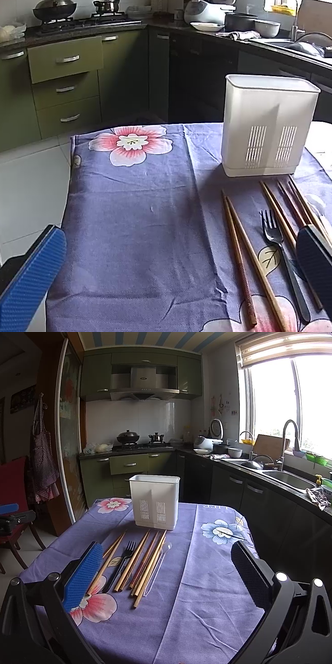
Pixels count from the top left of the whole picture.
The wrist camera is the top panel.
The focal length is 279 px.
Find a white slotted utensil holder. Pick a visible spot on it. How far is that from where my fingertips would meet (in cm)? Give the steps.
Where the fingertips would meet: at (179, 223), depth ≈ 13.1 cm
White slotted utensil holder: at (269, 125), depth ≈ 40.6 cm
Forward = object depth - fingertip depth = 40.6 - 13.1 = 27.5 cm
Right of the fingertips ≈ 13.5 cm
Down from the fingertips ≈ -7.4 cm
Total distance = √(forward² + right² + down²) = √(27.5² + 13.5² + (-7.4)²) = 31.5 cm
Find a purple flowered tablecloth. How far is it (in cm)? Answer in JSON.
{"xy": [147, 262], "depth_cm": 31.0}
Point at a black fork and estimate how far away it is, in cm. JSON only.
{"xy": [282, 257], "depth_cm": 31.3}
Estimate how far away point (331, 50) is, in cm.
117.0
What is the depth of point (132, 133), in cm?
57.9
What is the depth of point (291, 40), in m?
1.412
